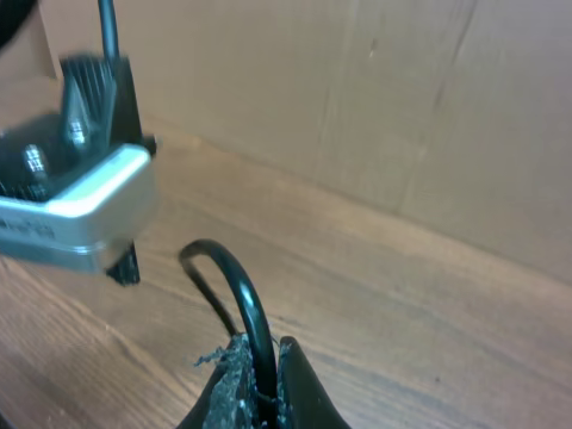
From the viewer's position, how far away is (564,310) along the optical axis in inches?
19.11

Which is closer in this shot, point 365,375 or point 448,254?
point 365,375

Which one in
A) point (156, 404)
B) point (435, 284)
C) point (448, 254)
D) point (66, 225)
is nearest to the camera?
point (66, 225)

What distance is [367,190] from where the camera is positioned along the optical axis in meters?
0.608

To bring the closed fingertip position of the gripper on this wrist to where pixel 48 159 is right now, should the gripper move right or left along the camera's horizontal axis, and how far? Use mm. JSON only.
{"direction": "left", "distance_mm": 68}

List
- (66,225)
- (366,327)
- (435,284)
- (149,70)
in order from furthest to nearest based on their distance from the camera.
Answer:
(149,70), (435,284), (366,327), (66,225)

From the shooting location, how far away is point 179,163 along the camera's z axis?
65.7 centimetres

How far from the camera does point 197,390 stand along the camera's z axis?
367mm

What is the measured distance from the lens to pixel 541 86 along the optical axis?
431 mm

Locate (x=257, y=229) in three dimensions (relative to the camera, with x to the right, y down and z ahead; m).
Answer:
(-0.040, 0.021, 0.546)

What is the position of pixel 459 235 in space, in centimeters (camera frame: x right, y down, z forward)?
(25.2, 3.0, 57.0)

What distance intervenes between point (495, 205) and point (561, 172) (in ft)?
0.277

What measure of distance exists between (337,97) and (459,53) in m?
0.165

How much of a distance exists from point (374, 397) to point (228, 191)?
36.2cm

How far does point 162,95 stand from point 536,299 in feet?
2.247

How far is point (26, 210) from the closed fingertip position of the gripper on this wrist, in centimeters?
8.1

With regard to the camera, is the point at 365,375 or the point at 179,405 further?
the point at 365,375

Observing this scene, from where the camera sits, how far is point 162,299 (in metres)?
0.440

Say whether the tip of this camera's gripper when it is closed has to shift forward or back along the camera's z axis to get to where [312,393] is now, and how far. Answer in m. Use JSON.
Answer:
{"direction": "back", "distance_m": 0.030}

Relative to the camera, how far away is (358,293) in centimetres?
47.5

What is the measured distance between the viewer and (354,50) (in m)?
0.511

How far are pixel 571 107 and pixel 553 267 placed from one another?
21.7 centimetres

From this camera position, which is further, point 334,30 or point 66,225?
point 334,30

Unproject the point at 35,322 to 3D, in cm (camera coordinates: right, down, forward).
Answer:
(-26.8, 11.5, 40.3)

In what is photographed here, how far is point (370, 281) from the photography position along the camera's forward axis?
491 mm

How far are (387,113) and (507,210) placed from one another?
203mm

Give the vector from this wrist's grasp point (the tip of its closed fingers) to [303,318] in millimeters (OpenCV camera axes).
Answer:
(22, 84, 345)
